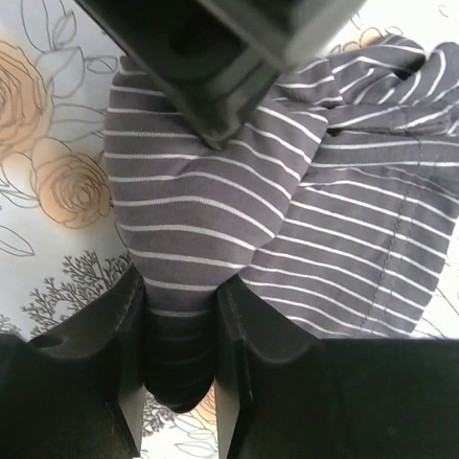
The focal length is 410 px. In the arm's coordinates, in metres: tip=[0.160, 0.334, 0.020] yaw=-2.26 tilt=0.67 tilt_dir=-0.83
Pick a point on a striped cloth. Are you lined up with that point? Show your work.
Striped cloth: at (333, 202)
Spot straight below the gripper: (181, 265)
Error right in the picture ~ 0.052 m
Error up in the picture ~ 0.023 m
Picture right, in the arm's axes = (cos(yaw), sin(yaw)) = (cos(-2.26), sin(-2.26)) = (-0.636, -0.772)
Picture up, in the arm's axes = (-sin(yaw), cos(yaw)) = (0.772, -0.636)
Move = error right * picture right + error up * picture up = 0.052 * (-0.636, -0.772) + 0.023 * (0.772, -0.636) = (-0.015, -0.055) m
New position = tip + move = (0.160, 0.334) + (-0.015, -0.055) = (0.145, 0.279) m
Length of the move = sqrt((-0.015)**2 + (-0.055)**2) = 0.057 m
Lined up (within 0.02 m)? 0.057 >= 0.02, so no
